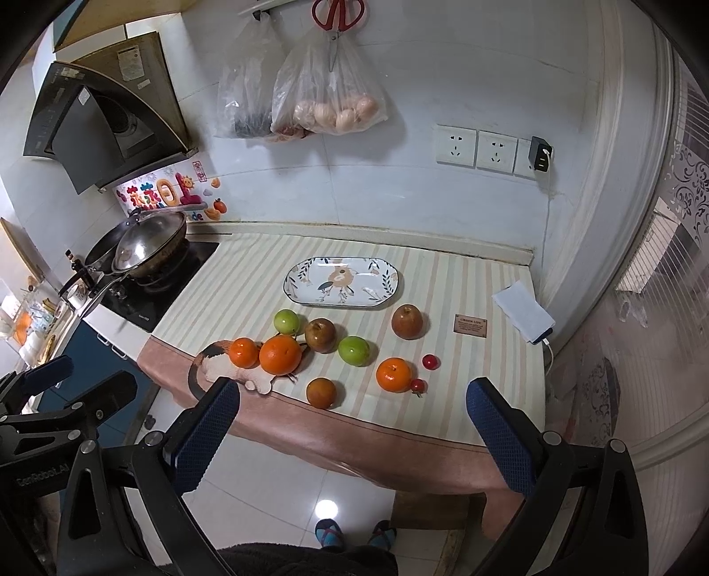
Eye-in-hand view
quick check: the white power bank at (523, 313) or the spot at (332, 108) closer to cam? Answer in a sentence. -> Between the white power bank at (523, 313) and the spot at (332, 108), the one more in the foreground is the spot at (332, 108).
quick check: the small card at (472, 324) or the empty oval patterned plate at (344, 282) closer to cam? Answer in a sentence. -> Between the small card at (472, 324) and the empty oval patterned plate at (344, 282), the one more in the foreground is the small card.
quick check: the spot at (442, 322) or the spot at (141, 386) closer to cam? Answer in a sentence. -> Between the spot at (442, 322) and the spot at (141, 386), the one more in the foreground is the spot at (442, 322).
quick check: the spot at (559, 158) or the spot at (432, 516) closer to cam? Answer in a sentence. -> Between the spot at (559, 158) and the spot at (432, 516), the one more in the foreground is the spot at (559, 158).
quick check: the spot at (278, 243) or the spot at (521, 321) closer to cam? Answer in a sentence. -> Between the spot at (278, 243) and the spot at (521, 321), the one more in the foreground is the spot at (521, 321).
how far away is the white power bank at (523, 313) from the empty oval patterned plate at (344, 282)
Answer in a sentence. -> The vector from the empty oval patterned plate at (344, 282) to the white power bank at (523, 313) has a length of 17.1 inches.
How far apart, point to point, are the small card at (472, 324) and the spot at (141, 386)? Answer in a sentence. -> The real-world distance between the small card at (472, 324) and the spot at (141, 386) is approximately 68.2 inches.
